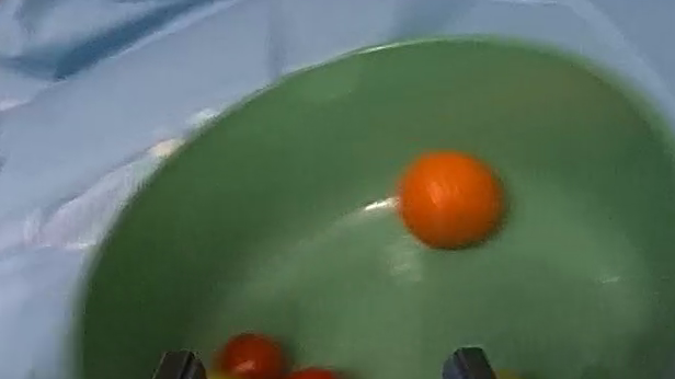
- Which horizontal direction in the frame leads the green bowl at x=269, y=228 to the orange at x=452, y=198?
- Right
- Is the 0.02 m finger gap wide enough to fit the orange at x=452, y=198?
- No
